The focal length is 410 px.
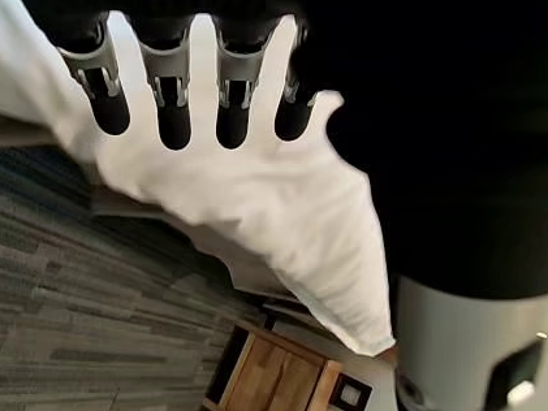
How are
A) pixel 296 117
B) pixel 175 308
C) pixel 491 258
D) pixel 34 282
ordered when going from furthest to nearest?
pixel 175 308 → pixel 34 282 → pixel 296 117 → pixel 491 258

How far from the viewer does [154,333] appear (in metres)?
1.157

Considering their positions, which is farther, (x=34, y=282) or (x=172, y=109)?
(x=34, y=282)

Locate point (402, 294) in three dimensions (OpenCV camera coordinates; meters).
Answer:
(0.028, 0.019, 0.090)

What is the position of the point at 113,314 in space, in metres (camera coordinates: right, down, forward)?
(-0.408, 0.278, 0.985)

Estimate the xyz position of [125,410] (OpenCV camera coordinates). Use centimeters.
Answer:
(-43.9, 61.0, 113.5)

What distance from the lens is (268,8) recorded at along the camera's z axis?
7.5cm

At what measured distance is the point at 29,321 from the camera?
773 millimetres

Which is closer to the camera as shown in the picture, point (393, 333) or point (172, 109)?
point (393, 333)

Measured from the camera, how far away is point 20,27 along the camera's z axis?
0.739ft

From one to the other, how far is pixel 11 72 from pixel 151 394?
123.5 centimetres

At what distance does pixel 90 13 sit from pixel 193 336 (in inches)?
54.79

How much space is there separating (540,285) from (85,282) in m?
0.944

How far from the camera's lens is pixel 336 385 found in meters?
1.713

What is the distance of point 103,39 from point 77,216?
31.51 inches

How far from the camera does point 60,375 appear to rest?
88.4 cm

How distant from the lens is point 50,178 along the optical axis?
73.7 centimetres

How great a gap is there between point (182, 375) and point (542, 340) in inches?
57.36

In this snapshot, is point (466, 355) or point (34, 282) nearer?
point (466, 355)

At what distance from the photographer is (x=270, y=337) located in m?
1.581

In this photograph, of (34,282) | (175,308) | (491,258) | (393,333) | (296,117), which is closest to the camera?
(491,258)

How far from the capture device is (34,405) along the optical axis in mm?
840

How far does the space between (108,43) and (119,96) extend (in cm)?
3.1
